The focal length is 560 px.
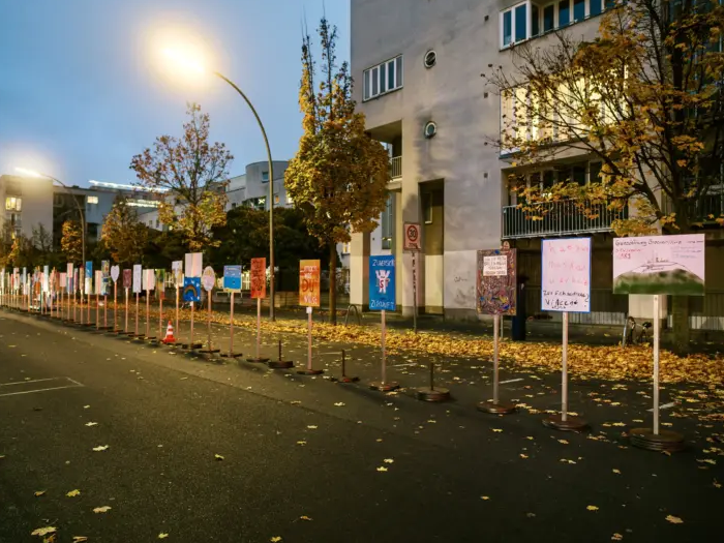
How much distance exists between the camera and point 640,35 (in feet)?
42.7

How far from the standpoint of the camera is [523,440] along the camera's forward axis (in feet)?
21.8

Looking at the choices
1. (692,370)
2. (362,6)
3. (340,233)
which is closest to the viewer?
(692,370)

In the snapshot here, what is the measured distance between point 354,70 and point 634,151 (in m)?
21.0

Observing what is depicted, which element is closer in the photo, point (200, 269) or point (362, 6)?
point (200, 269)

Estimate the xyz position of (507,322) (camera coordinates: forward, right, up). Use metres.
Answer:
(24.45, 6.38, -2.23)

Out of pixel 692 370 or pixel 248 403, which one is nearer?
pixel 248 403

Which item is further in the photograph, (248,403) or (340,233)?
(340,233)

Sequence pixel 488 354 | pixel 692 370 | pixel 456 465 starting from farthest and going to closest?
pixel 488 354
pixel 692 370
pixel 456 465

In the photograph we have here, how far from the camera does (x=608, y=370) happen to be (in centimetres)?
1184

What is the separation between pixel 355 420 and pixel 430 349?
8.54 metres

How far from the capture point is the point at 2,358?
13.5 metres

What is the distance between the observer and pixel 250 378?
1089 centimetres

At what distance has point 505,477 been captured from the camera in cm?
528

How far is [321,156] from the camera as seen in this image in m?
21.3

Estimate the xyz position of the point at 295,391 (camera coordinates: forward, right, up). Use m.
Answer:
(9.49, -1.14, -2.05)

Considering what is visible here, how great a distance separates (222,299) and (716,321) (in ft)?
119

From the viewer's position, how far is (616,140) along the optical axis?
44.3 ft

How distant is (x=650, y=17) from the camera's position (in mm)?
14452

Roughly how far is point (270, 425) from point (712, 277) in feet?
65.5

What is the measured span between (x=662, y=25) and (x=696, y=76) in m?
3.11

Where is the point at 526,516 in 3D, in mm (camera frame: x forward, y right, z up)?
(4371, 1296, -1925)

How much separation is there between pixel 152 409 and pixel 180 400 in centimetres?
61
